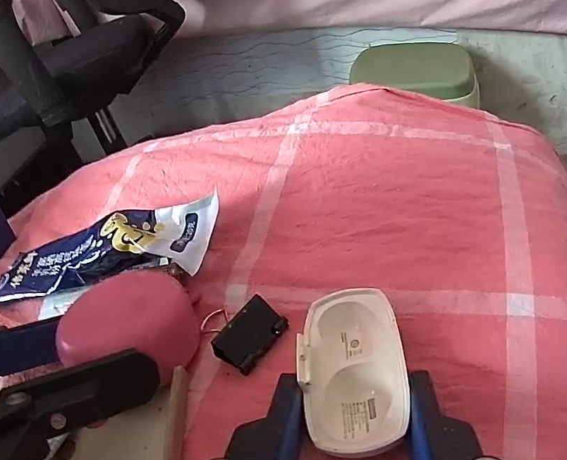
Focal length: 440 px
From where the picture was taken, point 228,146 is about 23.9 cm away.
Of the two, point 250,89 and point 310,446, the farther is point 250,89.
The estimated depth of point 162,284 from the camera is 15.9 cm.
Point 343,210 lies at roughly 18.1 cm from the camera.
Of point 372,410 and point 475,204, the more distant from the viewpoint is point 475,204.
